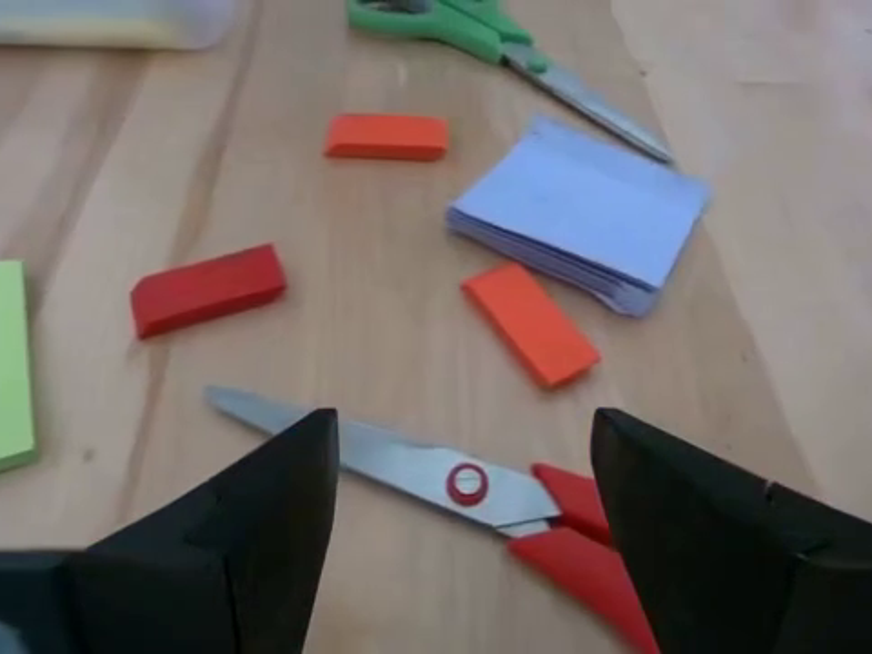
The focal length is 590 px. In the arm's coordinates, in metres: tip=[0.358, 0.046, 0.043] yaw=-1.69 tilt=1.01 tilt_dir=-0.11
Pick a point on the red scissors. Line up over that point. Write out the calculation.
Red scissors: pixel (449, 489)
Going straight down, the gripper lands at: (448, 529)
Gap right in the picture ≈ 0.001 m
Gap up in the picture ≈ 0.008 m
Picture right, in the arm's axes = (cos(yaw), sin(yaw)) = (cos(-1.69), sin(-1.69)) = (-0.119, -0.993)
Picture up, in the arm's axes = (-sin(yaw), cos(yaw)) = (0.993, -0.119)
Move = gap right × picture right + gap up × picture up = 0.001 × (-0.119, -0.993) + 0.008 × (0.993, -0.119) = (0.008, -0.002) m
Goal = tip + move = (0.358, 0.046) + (0.008, -0.002) = (0.366, 0.044) m
Length of the move = √(0.008² + (-0.002)²) = 0.008 m
Lined up before the move (within 0.02 m)? 0.008 < 0.02, so yes
